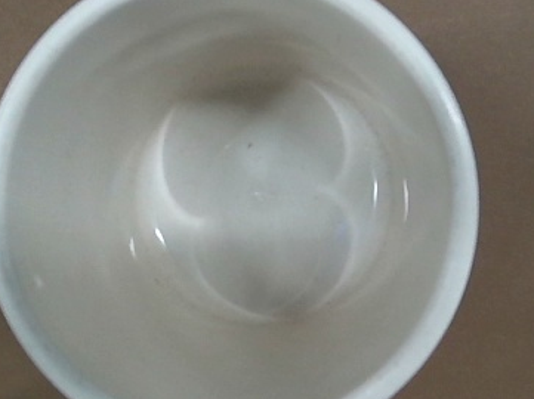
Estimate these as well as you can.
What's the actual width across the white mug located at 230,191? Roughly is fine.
0.10 meters.
